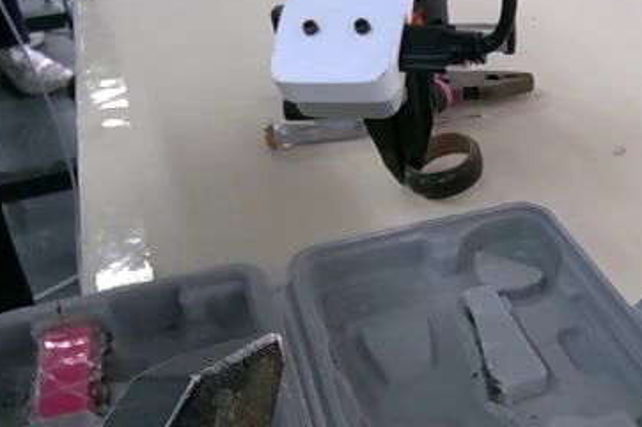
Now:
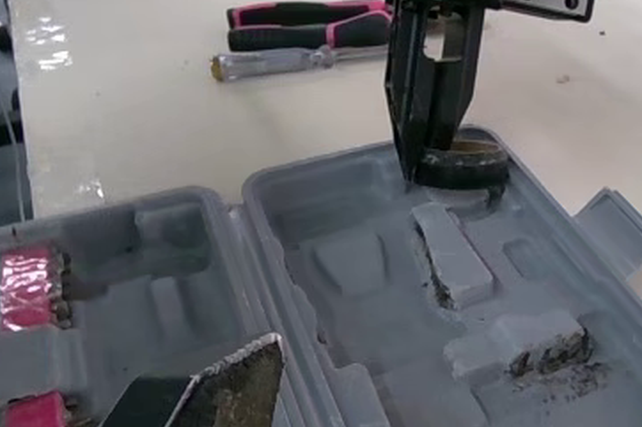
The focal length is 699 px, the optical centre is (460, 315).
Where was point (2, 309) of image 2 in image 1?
[41, 391]
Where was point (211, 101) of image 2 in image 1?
[264, 171]
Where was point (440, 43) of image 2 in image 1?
moved
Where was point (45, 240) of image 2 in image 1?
[89, 317]
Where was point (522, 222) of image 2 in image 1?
[578, 309]
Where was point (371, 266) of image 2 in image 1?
[419, 354]
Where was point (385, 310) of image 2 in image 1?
[432, 404]
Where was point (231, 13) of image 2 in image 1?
hidden
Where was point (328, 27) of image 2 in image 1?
hidden
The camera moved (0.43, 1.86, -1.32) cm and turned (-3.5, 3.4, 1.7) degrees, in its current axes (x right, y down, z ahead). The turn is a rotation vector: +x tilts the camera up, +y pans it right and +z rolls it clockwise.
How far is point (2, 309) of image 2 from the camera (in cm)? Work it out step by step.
Match in image 1: (41, 391)
Lens distortion: small
Corrected for the turn = (41, 391) rotated by (3.5, -3.4, -1.7) degrees = (-13, 364)
Shift in y = 364 - 309 = 55 px
Pixels from centre = 364 - 315 = 49 px
Depth = (focal length * move down - pixels from centre * move ahead) / shift = (699 * 1.86 - 49 * (-1.32)) / 55 = (1300.14 - (-64.68)) / 55 = 1364.82 / 55 = 24.8 cm
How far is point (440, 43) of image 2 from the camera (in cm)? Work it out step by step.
Match in image 1: it moved, so can't triangulate
Depth by eye ~ 27.7 cm
